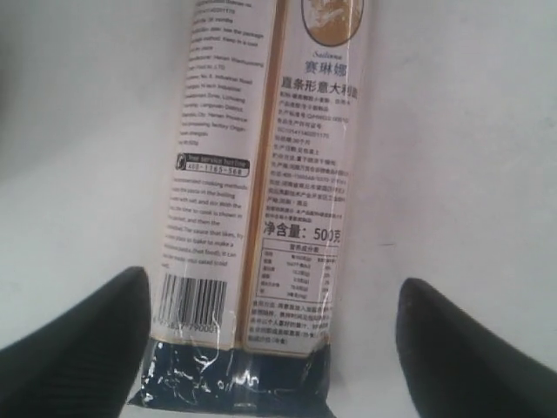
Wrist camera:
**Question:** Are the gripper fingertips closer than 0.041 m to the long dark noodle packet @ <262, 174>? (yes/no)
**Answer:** no

